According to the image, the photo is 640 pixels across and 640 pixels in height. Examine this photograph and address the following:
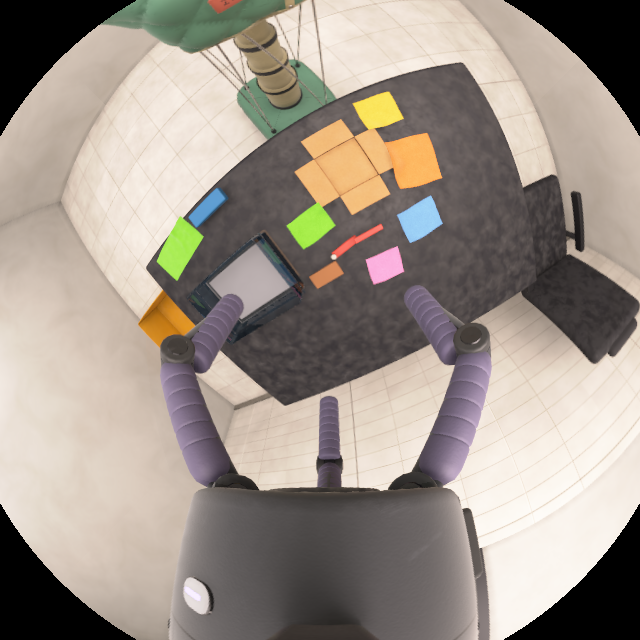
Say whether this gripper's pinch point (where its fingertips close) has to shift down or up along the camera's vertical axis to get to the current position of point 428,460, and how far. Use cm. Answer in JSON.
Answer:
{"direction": "down", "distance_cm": 2.4}

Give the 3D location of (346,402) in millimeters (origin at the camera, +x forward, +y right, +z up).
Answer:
(1567, 197, -613)

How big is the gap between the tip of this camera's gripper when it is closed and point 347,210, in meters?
0.56

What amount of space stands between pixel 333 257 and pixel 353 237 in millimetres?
85

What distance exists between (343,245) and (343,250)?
1.6cm

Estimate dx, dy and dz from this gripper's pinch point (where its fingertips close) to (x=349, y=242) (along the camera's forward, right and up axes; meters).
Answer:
(0.498, 0.084, 0.242)

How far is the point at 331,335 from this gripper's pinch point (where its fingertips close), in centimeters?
69.8

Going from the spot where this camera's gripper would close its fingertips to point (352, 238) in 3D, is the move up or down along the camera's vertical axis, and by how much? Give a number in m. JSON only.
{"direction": "up", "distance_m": 0.253}

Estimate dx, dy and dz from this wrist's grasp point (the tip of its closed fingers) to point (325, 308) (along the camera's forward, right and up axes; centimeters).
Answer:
(63.3, 1.6, 5.2)

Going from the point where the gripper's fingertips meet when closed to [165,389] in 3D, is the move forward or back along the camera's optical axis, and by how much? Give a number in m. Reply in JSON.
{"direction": "back", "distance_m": 0.071}

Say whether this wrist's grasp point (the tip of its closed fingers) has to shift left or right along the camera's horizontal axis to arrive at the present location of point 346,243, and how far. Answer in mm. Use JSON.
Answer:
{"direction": "right", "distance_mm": 75}

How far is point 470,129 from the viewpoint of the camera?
39.0 centimetres

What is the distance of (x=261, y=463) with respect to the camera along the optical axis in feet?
4.97

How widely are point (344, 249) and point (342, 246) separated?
11 mm

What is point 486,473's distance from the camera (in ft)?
2.16

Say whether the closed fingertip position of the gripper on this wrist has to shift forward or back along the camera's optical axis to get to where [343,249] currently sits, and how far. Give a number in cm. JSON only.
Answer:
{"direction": "forward", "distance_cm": 51.0}

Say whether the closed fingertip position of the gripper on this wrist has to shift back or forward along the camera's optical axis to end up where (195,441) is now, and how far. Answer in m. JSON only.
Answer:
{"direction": "back", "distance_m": 0.080}

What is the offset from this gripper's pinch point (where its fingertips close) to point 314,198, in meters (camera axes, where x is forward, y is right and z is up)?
(0.426, -0.019, 0.351)

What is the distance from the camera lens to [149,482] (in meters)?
1.06

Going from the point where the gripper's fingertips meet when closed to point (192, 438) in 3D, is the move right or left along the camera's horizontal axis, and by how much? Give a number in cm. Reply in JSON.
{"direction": "left", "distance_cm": 3.9}
